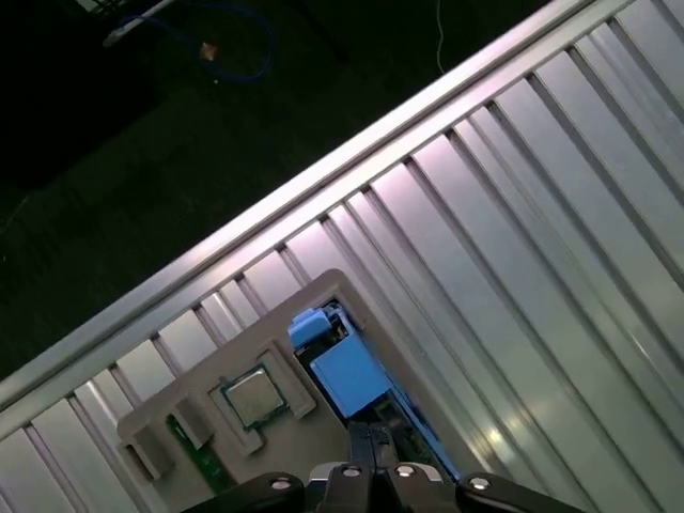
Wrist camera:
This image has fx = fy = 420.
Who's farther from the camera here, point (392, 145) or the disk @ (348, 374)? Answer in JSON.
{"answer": "point (392, 145)"}
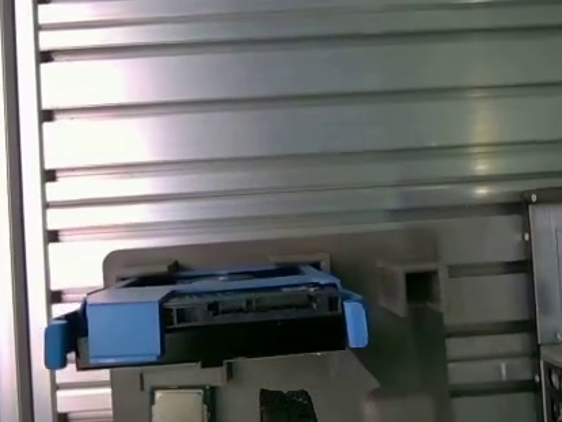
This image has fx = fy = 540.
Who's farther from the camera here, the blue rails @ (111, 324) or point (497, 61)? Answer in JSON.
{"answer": "point (497, 61)"}
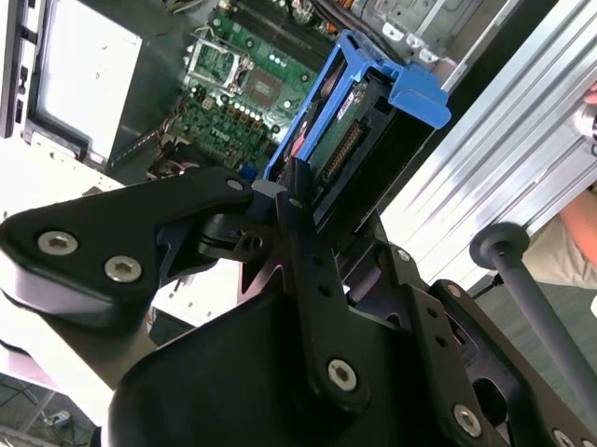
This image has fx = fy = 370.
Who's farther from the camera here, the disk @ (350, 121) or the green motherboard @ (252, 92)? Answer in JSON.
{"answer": "green motherboard"}
